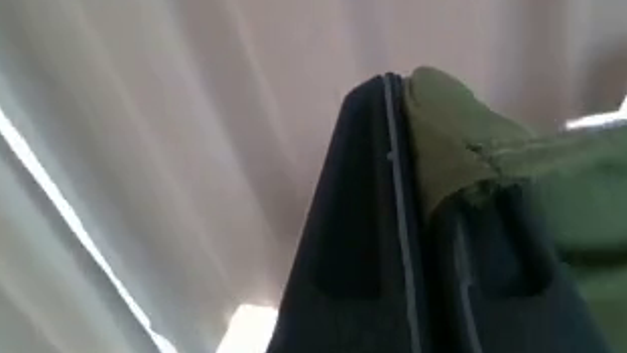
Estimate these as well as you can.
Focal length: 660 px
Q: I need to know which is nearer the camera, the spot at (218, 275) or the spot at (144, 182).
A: spot at (144, 182)
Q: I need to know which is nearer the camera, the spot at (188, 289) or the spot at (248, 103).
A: spot at (248, 103)
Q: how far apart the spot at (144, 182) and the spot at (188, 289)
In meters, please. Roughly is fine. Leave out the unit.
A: 0.22
